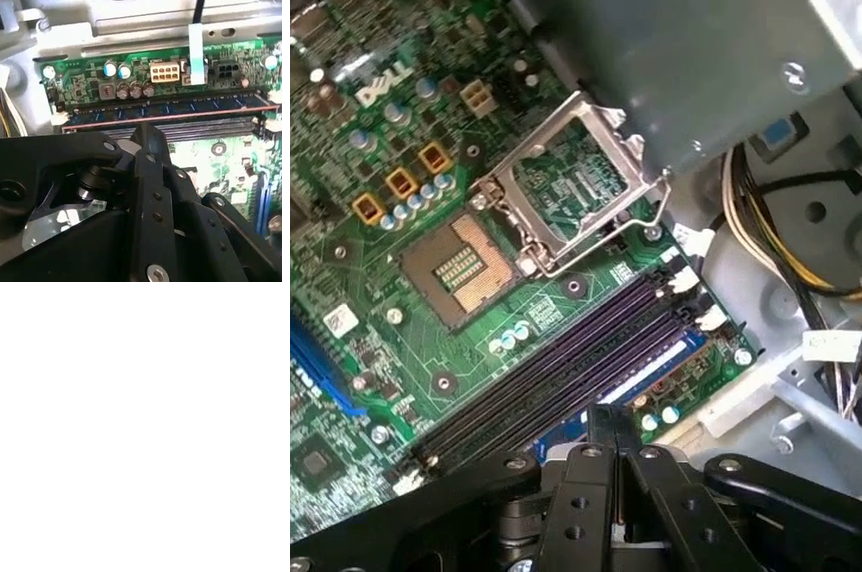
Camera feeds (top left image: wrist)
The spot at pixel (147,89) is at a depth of 18.8 centimetres.
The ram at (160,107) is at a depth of 18.6 centimetres.
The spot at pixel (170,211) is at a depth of 8.8 centimetres.
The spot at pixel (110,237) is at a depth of 7.6 centimetres.
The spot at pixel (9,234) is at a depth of 6.6 centimetres.
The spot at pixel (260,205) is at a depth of 23.8 centimetres.
